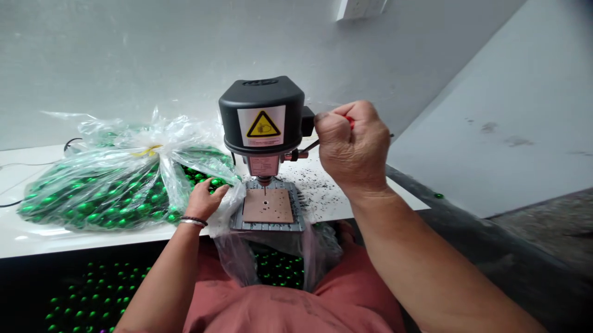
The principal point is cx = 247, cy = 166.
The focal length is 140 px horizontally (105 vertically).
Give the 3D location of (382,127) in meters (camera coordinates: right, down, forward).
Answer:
(0.117, -0.045, 0.125)

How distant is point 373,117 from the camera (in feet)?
0.41

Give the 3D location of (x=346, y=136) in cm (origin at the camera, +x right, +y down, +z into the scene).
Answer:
(8.7, -3.4, 12.6)

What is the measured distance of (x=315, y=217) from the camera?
34.7 cm

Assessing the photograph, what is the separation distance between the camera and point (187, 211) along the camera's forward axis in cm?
28.4

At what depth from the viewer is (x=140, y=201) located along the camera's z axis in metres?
0.35

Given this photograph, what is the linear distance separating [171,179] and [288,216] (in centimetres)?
30.5

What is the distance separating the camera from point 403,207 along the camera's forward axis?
0.440 ft

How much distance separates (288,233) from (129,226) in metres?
0.38

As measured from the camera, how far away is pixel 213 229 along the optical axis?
13.65 inches

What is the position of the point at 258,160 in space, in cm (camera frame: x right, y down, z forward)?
(1.5, -1.0, 19.4)

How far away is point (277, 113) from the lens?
0.12 metres

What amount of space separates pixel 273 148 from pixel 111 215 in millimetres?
442

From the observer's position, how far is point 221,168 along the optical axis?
41.9cm

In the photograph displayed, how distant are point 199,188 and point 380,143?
31.1cm

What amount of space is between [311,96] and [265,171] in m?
0.81

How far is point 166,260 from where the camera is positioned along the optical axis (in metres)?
0.22
